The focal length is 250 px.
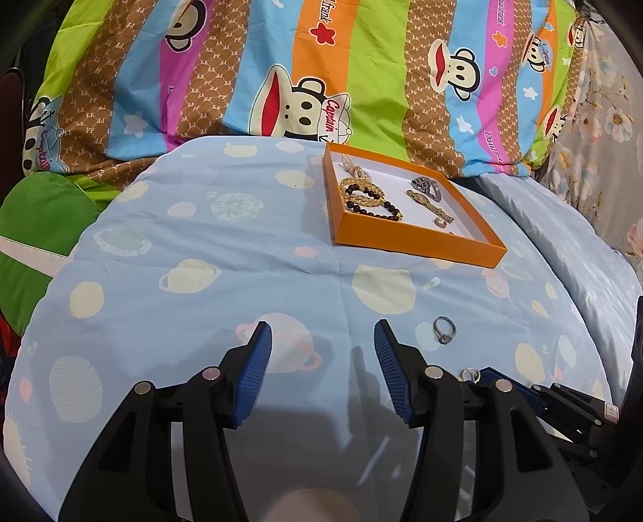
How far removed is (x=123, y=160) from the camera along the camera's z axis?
1.155 feet

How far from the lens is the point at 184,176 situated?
25.1 centimetres

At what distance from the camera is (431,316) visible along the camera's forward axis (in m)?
0.18

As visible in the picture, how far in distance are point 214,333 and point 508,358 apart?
0.23m

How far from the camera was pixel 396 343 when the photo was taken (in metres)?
0.10

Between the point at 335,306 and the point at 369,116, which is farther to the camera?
the point at 369,116

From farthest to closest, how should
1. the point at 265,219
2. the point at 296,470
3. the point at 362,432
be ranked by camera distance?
the point at 265,219 > the point at 362,432 > the point at 296,470

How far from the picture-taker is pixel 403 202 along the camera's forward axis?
0.31 metres

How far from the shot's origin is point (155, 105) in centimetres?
36.3

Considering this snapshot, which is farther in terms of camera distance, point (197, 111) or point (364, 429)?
point (197, 111)

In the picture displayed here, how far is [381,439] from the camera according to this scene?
0.350 feet

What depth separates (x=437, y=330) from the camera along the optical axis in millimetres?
169

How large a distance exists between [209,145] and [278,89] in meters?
0.20

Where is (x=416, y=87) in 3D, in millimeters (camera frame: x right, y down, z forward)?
(239, -434, 476)

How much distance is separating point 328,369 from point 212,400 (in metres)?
0.08

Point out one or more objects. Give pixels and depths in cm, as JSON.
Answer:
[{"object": "blue sheet", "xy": [201, 249], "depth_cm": 17.9}]

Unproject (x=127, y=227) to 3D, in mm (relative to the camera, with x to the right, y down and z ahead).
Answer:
(-178, -31, 176)

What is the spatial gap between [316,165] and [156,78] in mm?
432
